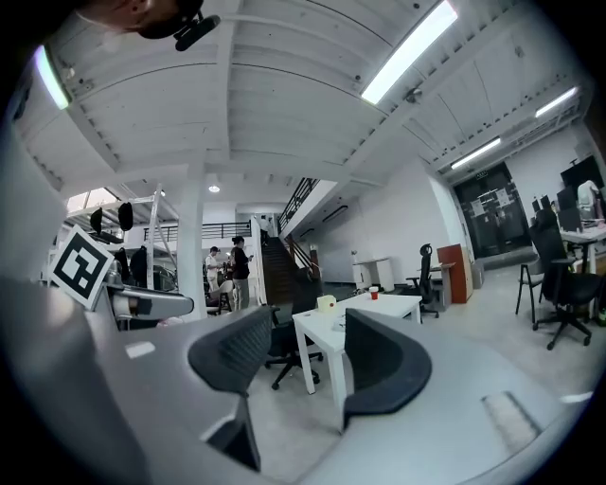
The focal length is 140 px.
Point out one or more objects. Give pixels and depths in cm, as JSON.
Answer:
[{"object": "tabletop", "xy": [388, 306], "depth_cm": 84.3}]

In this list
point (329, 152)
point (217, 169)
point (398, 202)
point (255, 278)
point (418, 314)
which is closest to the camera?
point (418, 314)

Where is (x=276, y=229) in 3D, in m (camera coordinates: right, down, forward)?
(-1.421, -0.401, 6.547)

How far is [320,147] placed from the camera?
2.016 metres

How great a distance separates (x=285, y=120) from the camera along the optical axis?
4.834 feet

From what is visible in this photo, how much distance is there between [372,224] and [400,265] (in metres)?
1.220

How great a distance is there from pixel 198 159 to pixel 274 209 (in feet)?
16.153

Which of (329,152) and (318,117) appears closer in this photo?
(318,117)

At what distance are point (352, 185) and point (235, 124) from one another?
2746 mm

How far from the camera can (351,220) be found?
4.155 meters

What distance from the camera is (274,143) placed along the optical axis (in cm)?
180.7

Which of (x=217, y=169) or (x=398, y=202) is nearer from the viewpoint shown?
(x=217, y=169)

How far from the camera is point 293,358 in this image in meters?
1.207

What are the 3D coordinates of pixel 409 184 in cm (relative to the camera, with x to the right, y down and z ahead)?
(214.2, -112.2, 246.6)

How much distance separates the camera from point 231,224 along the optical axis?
5764 millimetres

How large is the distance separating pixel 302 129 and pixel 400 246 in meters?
2.892

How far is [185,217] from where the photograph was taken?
1.340m

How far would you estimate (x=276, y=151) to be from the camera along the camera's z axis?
6.434 ft
